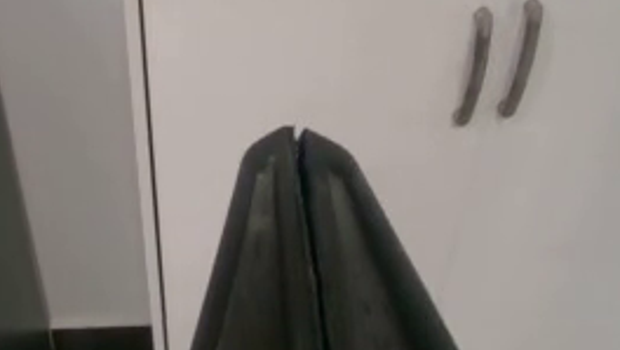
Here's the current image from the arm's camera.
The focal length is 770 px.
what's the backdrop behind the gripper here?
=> A plain white cabinet front next to a light grey wall.
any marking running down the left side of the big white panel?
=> thin dark vertical line
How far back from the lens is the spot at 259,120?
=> Approx. 54.0 cm
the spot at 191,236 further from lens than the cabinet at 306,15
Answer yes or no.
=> Yes
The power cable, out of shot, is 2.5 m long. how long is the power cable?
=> The power cable is 2.5 m long.
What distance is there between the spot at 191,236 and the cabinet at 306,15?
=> Approx. 20.3 cm
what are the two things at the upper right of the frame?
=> curved metallic grey handles
